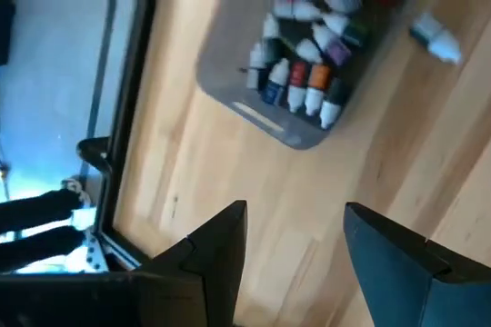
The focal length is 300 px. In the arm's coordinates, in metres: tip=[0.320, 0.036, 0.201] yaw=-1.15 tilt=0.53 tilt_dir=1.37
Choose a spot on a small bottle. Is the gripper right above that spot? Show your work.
Small bottle: at (333, 48)
Going straight down, the gripper lands at: (373, 176)
Offset right in the picture ~ -0.032 m
Offset up in the picture ~ 0.119 m
Picture right, in the arm's axes = (cos(yaw), sin(yaw)) = (cos(-1.15), sin(-1.15)) = (0.408, -0.913)
Picture up, in the arm's axes = (-sin(yaw), cos(yaw)) = (0.913, 0.408)
Move = offset right * picture right + offset up * picture up = -0.032 * (0.408, -0.913) + 0.119 * (0.913, 0.408) = (0.096, 0.078) m
Goal = tip + move = (0.320, 0.036) + (0.096, 0.078) = (0.416, 0.114) m
Distance to move = sqrt(0.096**2 + 0.078**2) = 0.124 m
Lined up (within 0.02 m)? 0.124 >= 0.02, so no
